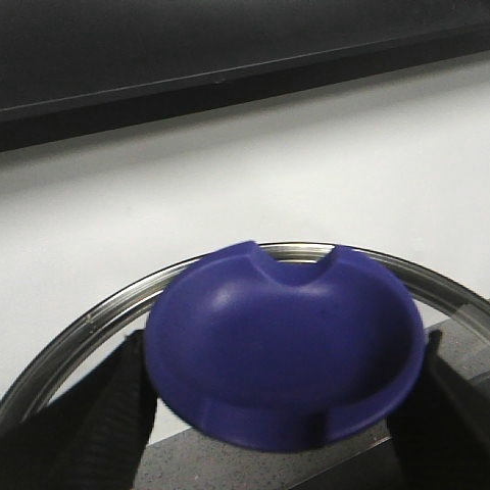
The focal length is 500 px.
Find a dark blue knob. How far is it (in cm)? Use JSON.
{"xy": [278, 356], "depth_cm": 10.3}
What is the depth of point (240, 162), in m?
0.39
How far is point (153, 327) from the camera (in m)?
0.10
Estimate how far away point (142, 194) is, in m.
0.36
